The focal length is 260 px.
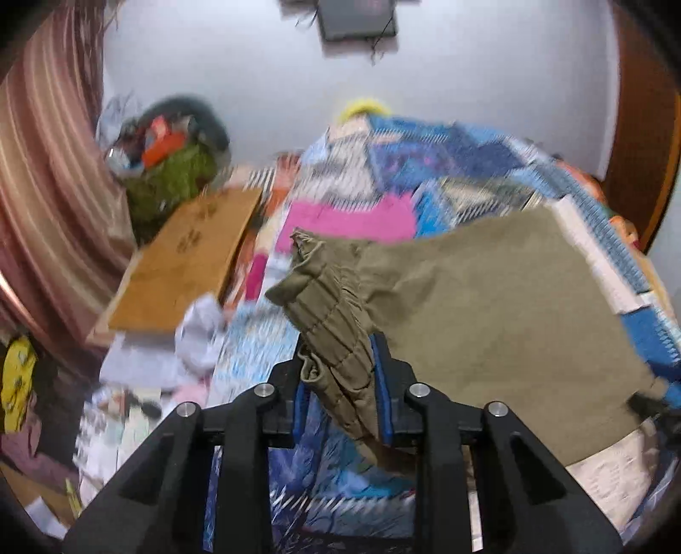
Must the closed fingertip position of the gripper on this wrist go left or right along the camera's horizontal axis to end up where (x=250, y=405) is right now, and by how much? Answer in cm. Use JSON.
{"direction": "left", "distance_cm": 2.7}

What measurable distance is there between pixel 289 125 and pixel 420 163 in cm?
110.0

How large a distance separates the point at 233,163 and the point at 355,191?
1.304m

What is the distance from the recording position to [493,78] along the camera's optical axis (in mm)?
1058

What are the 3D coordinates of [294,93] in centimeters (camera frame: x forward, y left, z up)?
(121.9, 26.9, 103.6)

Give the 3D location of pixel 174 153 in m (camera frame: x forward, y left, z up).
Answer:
(1.068, 0.883, 0.639)

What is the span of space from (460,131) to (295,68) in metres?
1.036

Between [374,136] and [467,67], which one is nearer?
[374,136]

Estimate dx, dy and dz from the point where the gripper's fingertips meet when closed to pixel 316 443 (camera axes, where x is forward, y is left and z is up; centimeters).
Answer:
(7.2, 2.2, -11.9)

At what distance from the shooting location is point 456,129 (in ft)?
2.264

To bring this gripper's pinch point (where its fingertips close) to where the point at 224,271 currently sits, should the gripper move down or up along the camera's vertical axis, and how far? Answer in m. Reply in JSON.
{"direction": "up", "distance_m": 0.041}

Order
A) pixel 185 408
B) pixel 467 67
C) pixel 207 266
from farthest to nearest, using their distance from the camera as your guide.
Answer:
pixel 467 67 → pixel 207 266 → pixel 185 408

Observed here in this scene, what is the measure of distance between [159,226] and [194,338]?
1.331m

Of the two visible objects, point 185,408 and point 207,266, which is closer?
point 185,408

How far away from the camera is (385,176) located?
0.615m

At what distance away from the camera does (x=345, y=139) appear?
26.74 inches

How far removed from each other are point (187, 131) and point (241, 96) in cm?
37.4

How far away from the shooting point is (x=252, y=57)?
1.033 metres

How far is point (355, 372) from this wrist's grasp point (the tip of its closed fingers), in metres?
0.034

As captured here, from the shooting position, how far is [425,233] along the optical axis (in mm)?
378

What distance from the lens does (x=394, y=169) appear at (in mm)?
616

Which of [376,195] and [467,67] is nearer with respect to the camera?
[376,195]

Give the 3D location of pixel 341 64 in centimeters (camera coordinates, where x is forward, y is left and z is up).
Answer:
(110.0, -0.1, 115.9)

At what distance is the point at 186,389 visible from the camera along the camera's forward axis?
37.4cm

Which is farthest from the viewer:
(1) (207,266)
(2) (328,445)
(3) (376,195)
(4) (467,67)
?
(4) (467,67)

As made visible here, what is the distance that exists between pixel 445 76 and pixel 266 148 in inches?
46.74

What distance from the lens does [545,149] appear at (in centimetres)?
133.8
